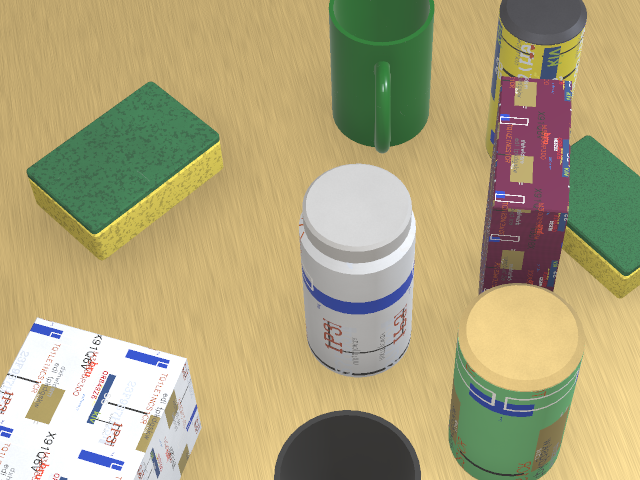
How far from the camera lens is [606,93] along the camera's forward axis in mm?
972

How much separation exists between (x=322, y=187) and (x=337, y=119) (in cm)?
20.5

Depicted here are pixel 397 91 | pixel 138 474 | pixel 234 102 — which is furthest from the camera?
pixel 234 102

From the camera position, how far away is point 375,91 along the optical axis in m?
0.871

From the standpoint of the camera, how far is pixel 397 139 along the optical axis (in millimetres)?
945

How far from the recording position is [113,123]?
3.025 ft

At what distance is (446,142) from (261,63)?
15.0cm

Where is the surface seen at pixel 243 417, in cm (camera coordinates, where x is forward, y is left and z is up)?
(83.2, 4.6, -10.7)

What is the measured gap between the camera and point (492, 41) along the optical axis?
3.294 ft

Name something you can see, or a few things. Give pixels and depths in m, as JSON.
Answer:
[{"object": "sponge", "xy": [604, 217], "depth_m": 0.870}, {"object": "jar", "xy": [357, 269], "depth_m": 0.747}]

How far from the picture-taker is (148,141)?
2.993 feet

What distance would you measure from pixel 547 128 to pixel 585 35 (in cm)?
29.3

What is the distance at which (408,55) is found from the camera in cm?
88.1

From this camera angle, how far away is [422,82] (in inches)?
36.04

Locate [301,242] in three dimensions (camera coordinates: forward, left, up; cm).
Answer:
(76.2, 1.0, -0.1)

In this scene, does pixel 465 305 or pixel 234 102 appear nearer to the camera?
pixel 465 305

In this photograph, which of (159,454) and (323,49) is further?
(323,49)

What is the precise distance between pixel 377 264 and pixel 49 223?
0.900ft
